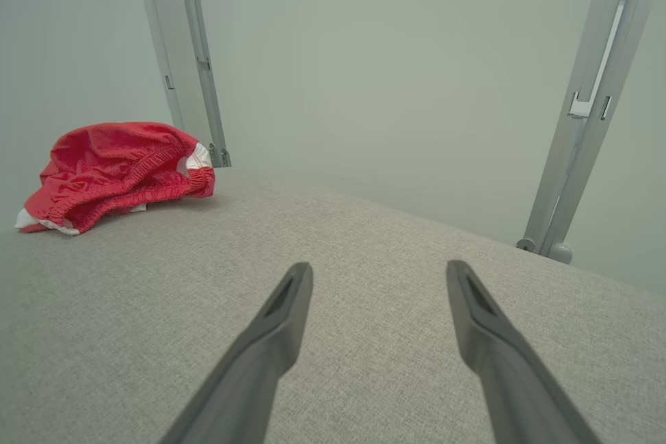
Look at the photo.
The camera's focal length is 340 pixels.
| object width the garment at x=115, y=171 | 103 millimetres. |
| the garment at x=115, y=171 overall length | 216 millimetres. |
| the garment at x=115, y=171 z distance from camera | 406 millimetres. |
